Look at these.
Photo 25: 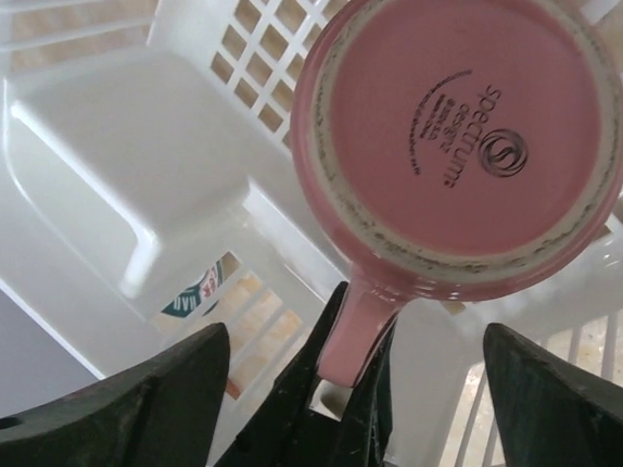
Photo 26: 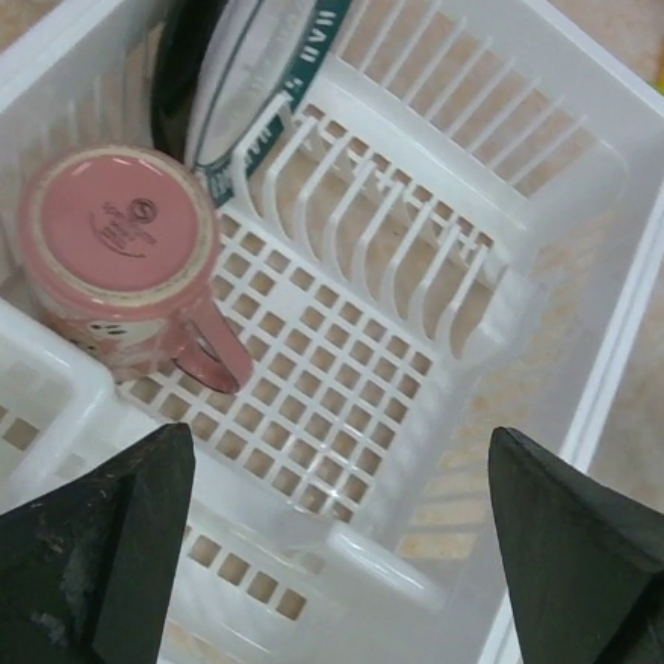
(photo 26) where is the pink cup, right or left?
left
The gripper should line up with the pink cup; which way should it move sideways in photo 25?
right
